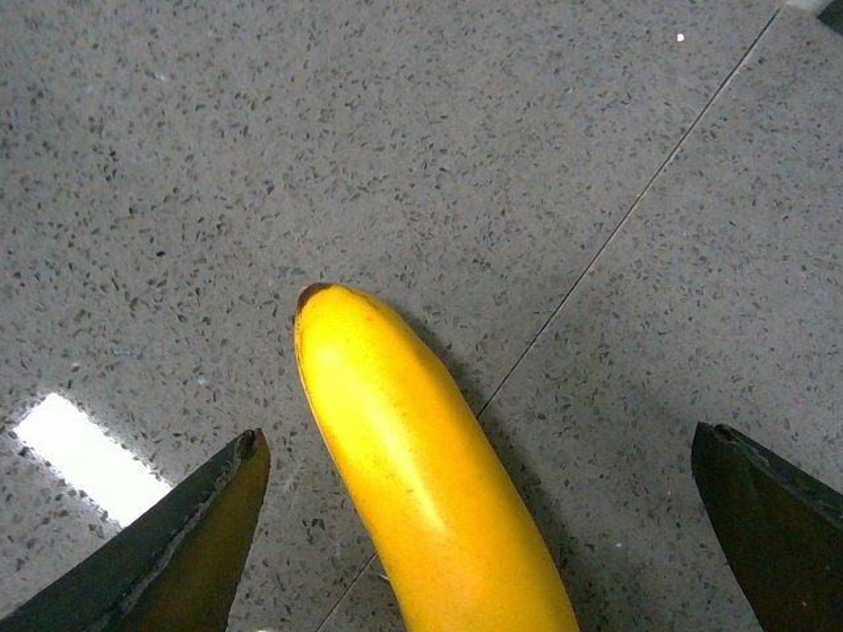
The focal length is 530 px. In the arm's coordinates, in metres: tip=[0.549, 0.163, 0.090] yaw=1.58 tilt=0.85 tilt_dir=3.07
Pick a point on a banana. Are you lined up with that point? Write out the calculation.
Banana: pixel (415, 473)
Spot straight below the gripper: (447, 449)
Error right in the picture ≈ -0.007 m
Error up in the picture ≈ -0.005 m
Picture right, in the arm's axes = (cos(yaw), sin(yaw)) = (cos(1.58), sin(1.58)) = (-0.009, 1.000)
Picture up, in the arm's axes = (-sin(yaw), cos(yaw)) = (-1.000, -0.009)
Move = error right × picture right + error up × picture up = -0.007 × (-0.009, 1.000) + (-0.005) × (-1.000, -0.009) = (0.005, -0.007) m
Goal = tip + move = (0.549, 0.163) + (0.005, -0.007) = (0.554, 0.156) m
Length of the move = √(0.005² + (-0.007)²) = 0.009 m
Lined up (within 0.02 m)? 0.009 < 0.02, so yes
